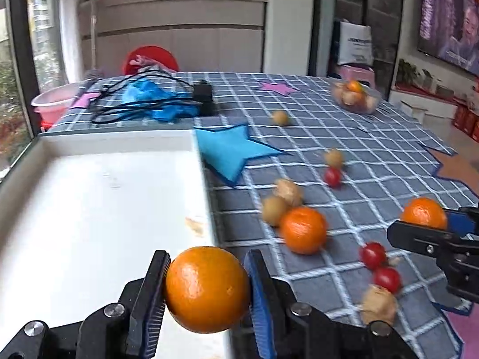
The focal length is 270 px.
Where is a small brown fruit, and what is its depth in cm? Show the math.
Location: (275, 206)
Endpoints: (265, 221), (281, 197)
Apparent span = sqrt((281 - 265)^2 + (221 - 197)^2) = 29 px
Real span: about 2.5 cm
Distance from the camera = focal length * real span / apparent span = 270 * 2.5 / 29 = 23.3 cm
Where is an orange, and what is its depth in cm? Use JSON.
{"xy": [206, 288], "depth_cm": 9.2}
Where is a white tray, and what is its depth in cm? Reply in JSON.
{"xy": [78, 218], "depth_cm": 23.5}
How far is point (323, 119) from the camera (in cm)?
45.0
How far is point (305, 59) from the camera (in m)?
1.506
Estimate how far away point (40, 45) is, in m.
1.285
